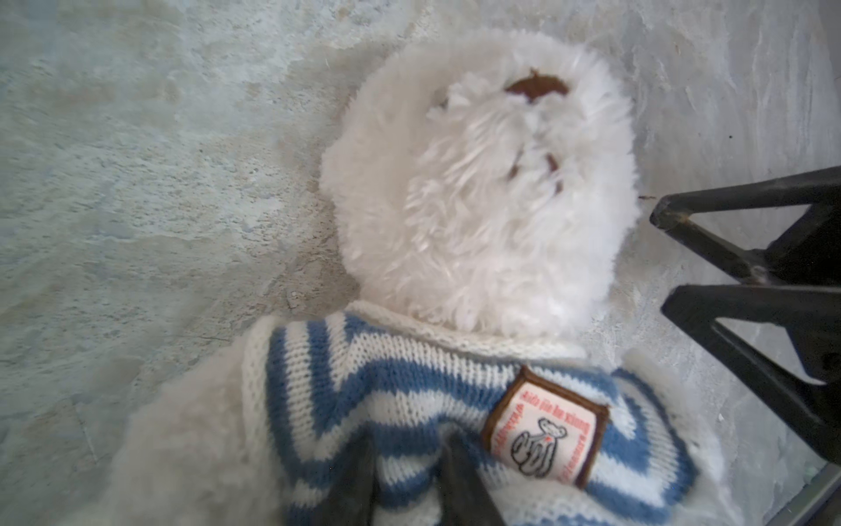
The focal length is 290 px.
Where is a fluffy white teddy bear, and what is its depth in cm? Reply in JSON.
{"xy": [480, 168], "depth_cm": 7.9}
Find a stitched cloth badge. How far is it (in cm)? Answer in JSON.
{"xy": [544, 426], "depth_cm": 8.2}
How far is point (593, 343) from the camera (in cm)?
20.5
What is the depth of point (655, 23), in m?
0.256
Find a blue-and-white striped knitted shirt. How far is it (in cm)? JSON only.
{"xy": [392, 382], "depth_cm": 8.4}
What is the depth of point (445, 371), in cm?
8.4
